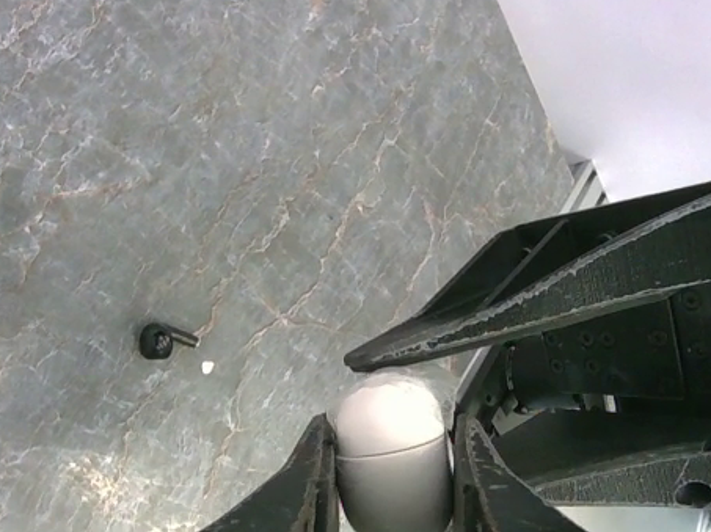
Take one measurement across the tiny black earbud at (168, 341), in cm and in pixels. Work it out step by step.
Real span ≈ 2.9 cm
Endpoints: (138, 341), (198, 341)
Apparent span = 198 - 138 = 60 px
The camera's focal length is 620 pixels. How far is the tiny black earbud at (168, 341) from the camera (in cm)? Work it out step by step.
Distance from the camera = focal length · real span / apparent span = 620 · 2.9 / 60 = 30.0 cm
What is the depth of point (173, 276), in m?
0.307
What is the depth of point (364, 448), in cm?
12.2
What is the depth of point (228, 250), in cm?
33.2
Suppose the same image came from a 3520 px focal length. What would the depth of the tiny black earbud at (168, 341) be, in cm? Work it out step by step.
Distance from the camera = focal length · real span / apparent span = 3520 · 2.9 / 60 = 170.1 cm
